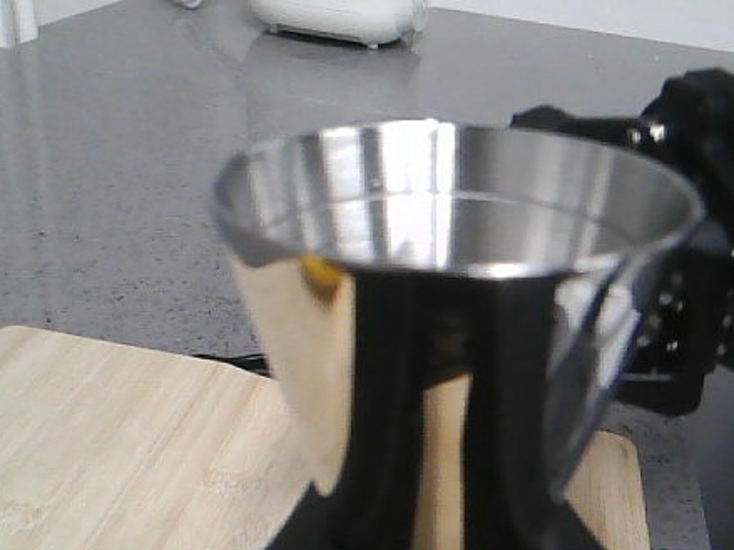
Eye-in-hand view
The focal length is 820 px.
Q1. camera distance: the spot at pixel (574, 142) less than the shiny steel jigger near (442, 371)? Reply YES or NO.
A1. NO

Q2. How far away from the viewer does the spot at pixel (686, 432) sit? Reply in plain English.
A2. The range from the camera to the spot at pixel (686, 432) is 0.374 m.

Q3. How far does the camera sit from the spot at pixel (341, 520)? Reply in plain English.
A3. The spot at pixel (341, 520) is at a depth of 0.089 m.

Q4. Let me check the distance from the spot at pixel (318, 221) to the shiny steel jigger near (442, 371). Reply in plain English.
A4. The real-world distance between the spot at pixel (318, 221) and the shiny steel jigger near (442, 371) is approximately 0.043 m.

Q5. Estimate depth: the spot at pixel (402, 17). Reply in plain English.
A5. The distance from the camera to the spot at pixel (402, 17) comes out to 0.953 m.

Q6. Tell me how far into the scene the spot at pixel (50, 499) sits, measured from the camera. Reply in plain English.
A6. The z-distance from the camera to the spot at pixel (50, 499) is 0.286 m.

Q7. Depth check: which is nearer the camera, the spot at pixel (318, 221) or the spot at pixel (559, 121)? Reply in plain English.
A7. Looking at the spot at pixel (318, 221) and the spot at pixel (559, 121), what sits nearer the lens is the spot at pixel (318, 221).

